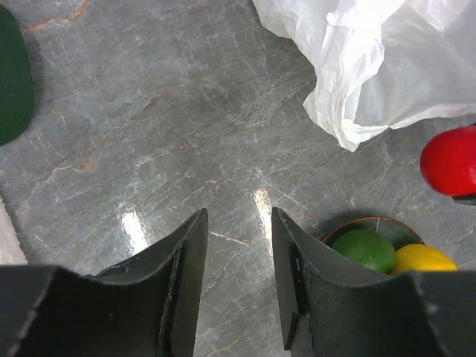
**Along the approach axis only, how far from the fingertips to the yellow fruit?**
6.7 centimeters.

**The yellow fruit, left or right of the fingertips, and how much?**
Right: 21.0 centimeters.

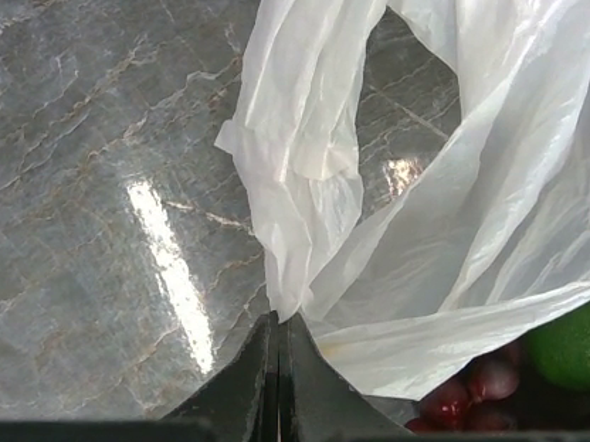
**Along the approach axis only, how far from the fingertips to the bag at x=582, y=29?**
7.8 centimeters.

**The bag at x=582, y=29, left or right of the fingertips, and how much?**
Right: 9.1 centimeters.

